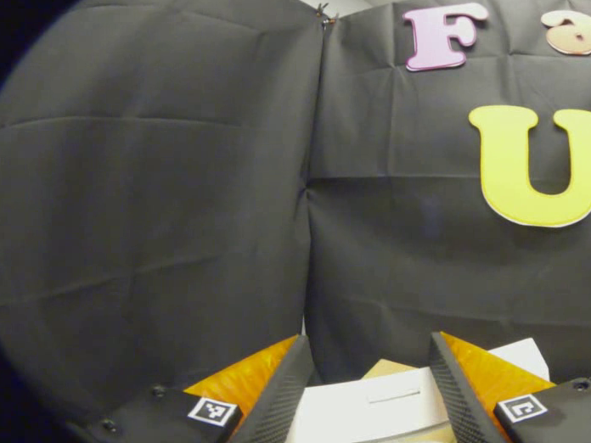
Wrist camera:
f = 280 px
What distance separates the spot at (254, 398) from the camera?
about 3.3 in
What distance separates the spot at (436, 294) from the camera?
about 24.1 in
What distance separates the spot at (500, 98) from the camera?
about 18.3 in
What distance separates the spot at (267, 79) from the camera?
about 30.6 in
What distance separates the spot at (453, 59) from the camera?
about 21.9 in
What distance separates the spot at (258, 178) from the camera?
about 31.7 in
